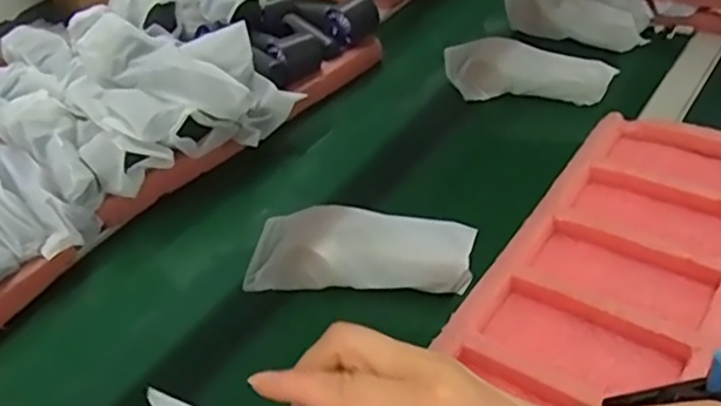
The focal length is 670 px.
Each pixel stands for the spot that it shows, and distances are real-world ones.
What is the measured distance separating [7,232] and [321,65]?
0.415 meters

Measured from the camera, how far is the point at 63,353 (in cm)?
70.7

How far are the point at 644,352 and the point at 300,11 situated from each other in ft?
2.068

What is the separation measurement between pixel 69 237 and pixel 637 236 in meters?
0.528

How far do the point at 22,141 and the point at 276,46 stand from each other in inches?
12.11

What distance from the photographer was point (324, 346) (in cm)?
30.8

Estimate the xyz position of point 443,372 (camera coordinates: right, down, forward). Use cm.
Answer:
(3.6, 7.3, 28.9)

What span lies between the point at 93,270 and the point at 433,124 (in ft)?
1.339

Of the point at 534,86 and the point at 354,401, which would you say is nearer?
the point at 354,401

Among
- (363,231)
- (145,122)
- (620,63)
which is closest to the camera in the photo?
(363,231)

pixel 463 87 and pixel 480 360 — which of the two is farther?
pixel 463 87

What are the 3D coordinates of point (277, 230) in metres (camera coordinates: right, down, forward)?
(-0.078, 0.026, 0.630)

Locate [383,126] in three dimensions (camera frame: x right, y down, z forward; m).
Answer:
(0.035, -0.117, 1.018)

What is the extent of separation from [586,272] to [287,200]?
0.392 metres

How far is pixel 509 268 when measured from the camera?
22.15 inches

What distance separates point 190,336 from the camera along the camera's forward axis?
1.991 ft

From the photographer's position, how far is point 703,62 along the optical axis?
0.876 meters

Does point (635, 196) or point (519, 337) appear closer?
point (519, 337)

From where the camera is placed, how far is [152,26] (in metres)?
0.839

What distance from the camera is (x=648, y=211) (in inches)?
23.81

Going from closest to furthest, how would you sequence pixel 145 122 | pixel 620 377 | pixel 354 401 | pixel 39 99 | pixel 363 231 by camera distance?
1. pixel 354 401
2. pixel 620 377
3. pixel 363 231
4. pixel 145 122
5. pixel 39 99

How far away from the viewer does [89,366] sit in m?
0.722

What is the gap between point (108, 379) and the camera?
28.85 inches
